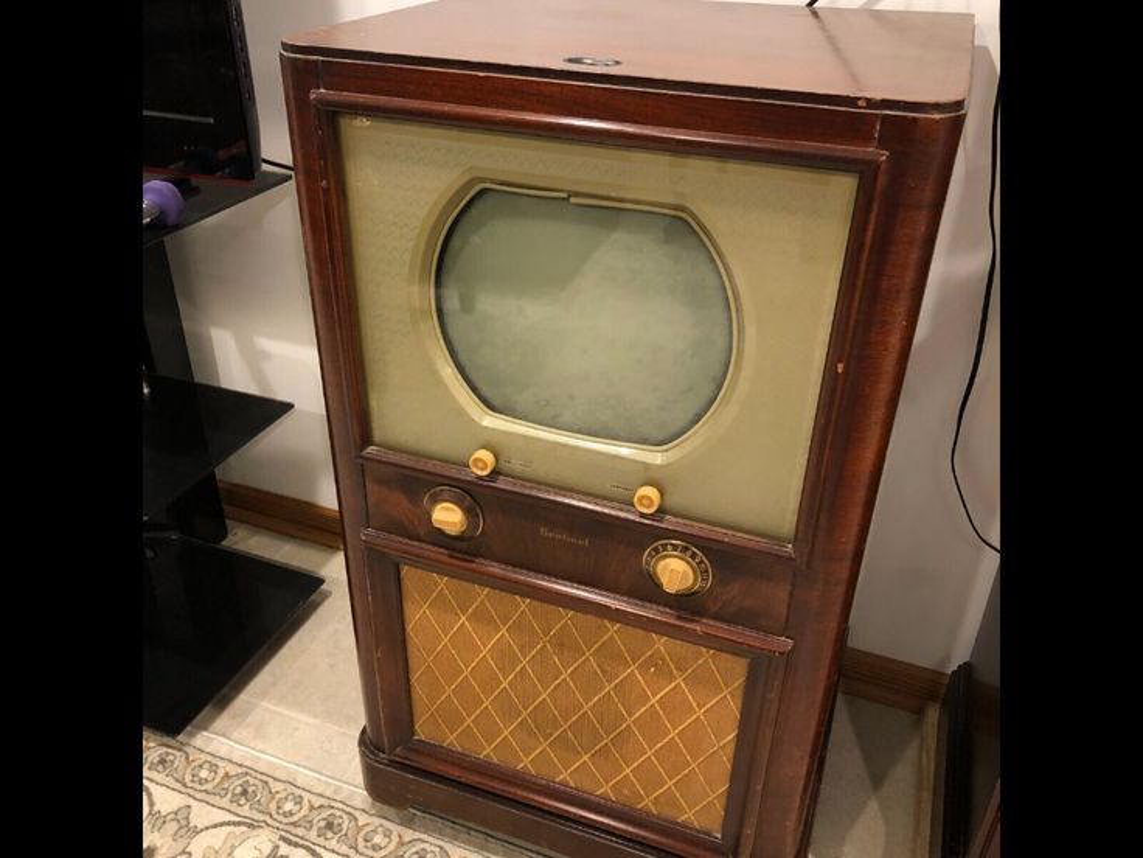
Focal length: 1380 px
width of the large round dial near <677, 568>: 0.08 meters
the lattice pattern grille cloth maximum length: 0.42 meters
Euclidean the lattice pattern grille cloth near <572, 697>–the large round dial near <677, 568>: 0.28 meters
